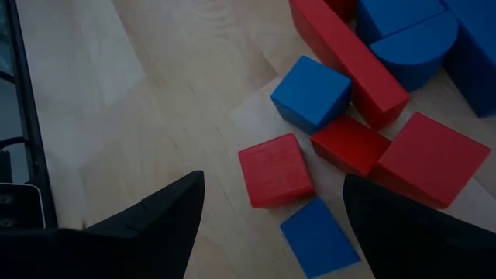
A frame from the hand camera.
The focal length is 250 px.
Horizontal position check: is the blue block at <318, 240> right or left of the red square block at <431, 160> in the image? left
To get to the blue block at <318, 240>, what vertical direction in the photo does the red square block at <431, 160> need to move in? down
